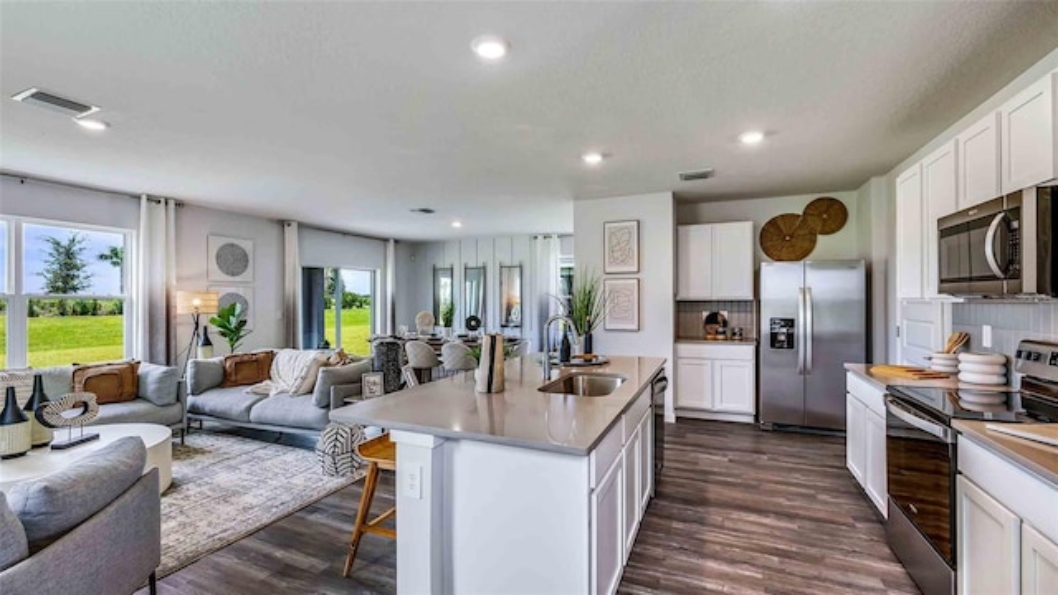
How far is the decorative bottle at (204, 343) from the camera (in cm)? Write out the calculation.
Opposite edges: (205, 324), (205, 358)
Physical span ≈ 39.3 cm
Apparent span = 358 - 324 = 34 px
Focal length ≈ 490 px
Depth = focal length · physical span / apparent span = 490 · 39.3 / 34 = 566.4 cm
